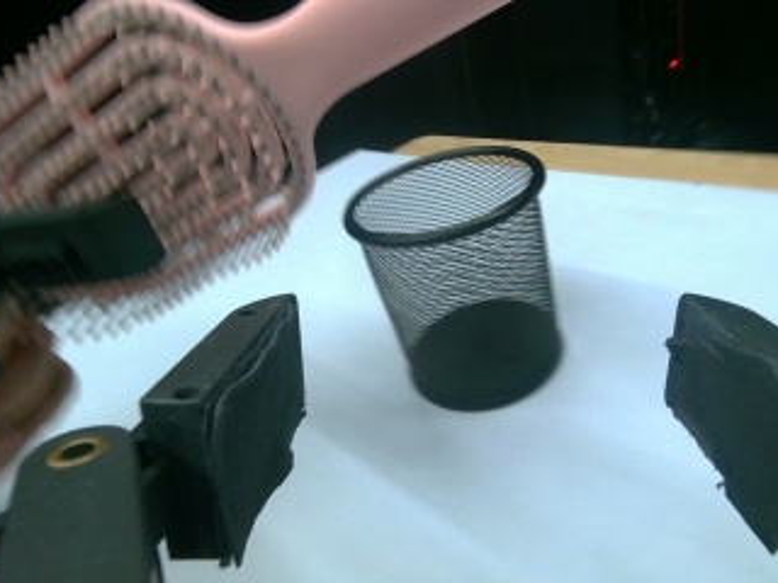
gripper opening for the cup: 7.5 cm
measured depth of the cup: 22.9 cm
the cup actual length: 12.5 cm
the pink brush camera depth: 13.3 cm
